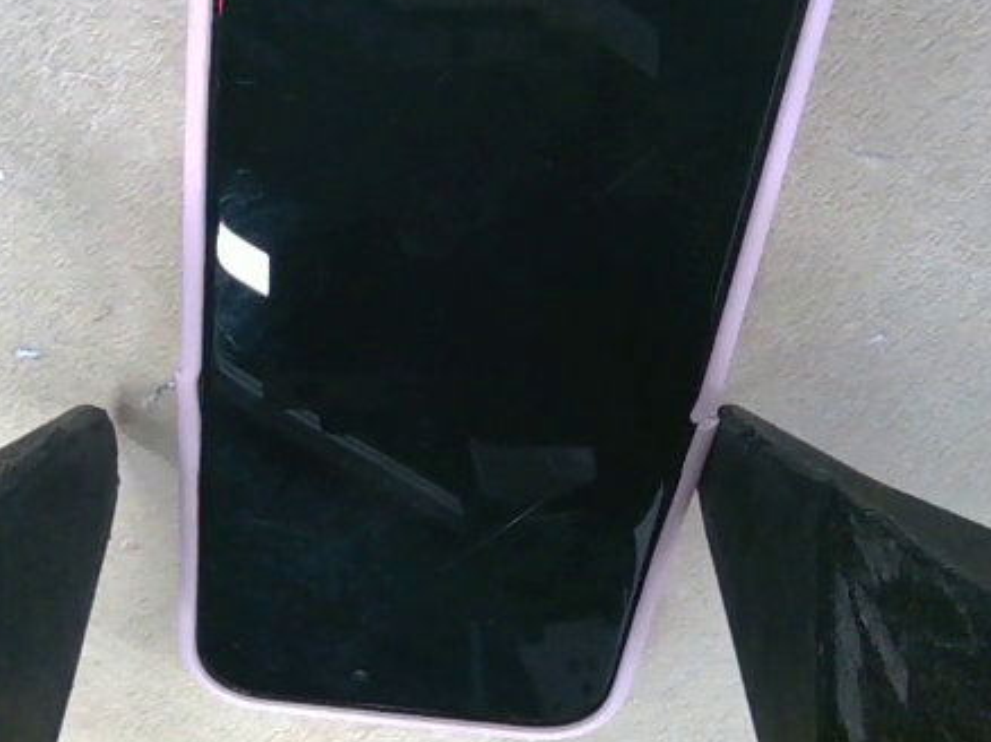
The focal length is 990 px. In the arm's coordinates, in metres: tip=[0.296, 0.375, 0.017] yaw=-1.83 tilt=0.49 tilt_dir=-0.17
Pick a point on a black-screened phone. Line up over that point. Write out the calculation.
Black-screened phone: at (483, 218)
Going straight down, the gripper lands at: (406, 424)
Gap right in the picture: about 0.011 m
Gap up in the picture: about 0.034 m
Picture right, in the arm's axes = (cos(yaw), sin(yaw)) = (cos(-1.83), sin(-1.83)) = (-0.256, -0.967)
Picture up, in the arm's axes = (-sin(yaw), cos(yaw)) = (0.967, -0.256)
Move = gap right * picture right + gap up * picture up = 0.011 * (-0.256, -0.967) + 0.034 * (0.967, -0.256) = (0.030, -0.019) m
New position = tip + move = (0.296, 0.375) + (0.030, -0.019) = (0.326, 0.356) m
Length of the move = sqrt(0.030^2 + (-0.019)^2) = 0.036 m
Lined up before the move (within 0.02 m)? 0.036 >= 0.02, so no
